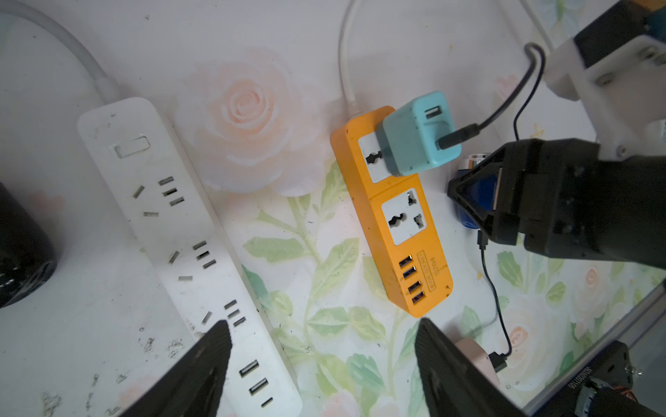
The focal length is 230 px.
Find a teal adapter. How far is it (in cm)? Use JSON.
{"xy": [414, 140], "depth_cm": 14.5}
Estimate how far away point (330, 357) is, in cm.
20.2
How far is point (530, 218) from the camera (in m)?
0.15
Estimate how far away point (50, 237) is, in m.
0.14
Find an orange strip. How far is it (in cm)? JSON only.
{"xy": [396, 252], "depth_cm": 18.6}
